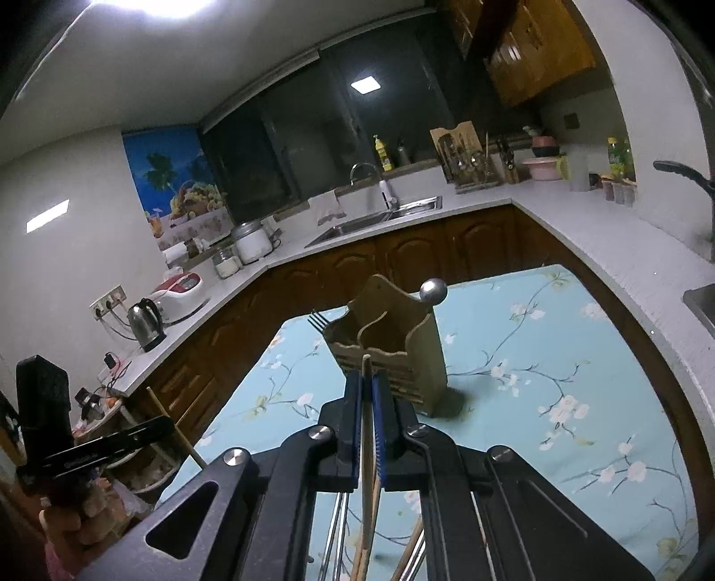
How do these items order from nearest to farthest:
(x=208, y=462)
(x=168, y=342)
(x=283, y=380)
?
(x=208, y=462)
(x=283, y=380)
(x=168, y=342)

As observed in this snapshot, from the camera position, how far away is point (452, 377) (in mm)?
402

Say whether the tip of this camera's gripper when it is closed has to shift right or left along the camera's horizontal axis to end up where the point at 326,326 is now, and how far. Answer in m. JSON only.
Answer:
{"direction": "left", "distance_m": 0.054}

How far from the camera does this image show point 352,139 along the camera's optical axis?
1758 millimetres

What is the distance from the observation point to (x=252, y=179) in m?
2.10

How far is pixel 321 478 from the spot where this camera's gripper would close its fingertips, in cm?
6.5

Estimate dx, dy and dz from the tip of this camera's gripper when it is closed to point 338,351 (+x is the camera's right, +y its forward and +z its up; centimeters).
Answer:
(-3.7, 26.3, -2.8)

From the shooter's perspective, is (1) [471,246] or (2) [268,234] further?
(2) [268,234]

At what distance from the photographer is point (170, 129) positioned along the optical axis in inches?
62.04

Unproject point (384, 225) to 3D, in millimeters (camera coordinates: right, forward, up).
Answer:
(106, 1335, 404)

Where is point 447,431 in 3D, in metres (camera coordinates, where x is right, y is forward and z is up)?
(0.109, 0.321, -0.161)

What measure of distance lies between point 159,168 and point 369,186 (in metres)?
1.69

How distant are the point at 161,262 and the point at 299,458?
193.1 cm

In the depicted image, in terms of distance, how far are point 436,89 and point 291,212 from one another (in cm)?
144.2

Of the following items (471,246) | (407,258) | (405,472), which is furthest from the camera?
(407,258)

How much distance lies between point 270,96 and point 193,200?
1088 mm

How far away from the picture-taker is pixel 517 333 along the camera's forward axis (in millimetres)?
422

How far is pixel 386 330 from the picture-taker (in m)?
0.38

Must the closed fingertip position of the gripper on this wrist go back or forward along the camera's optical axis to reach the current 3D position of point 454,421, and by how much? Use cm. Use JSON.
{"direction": "forward", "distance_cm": 20.1}

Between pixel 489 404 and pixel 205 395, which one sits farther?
pixel 205 395

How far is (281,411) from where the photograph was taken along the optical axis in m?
0.47

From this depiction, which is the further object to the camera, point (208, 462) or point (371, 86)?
point (371, 86)

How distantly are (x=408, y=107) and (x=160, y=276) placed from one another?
2026 mm

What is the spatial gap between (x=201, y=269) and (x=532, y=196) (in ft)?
6.81

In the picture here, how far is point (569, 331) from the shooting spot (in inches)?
14.43

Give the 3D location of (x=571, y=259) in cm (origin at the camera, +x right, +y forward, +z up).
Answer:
(53.2, 54.8, 12.1)

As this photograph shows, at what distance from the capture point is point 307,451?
70 millimetres
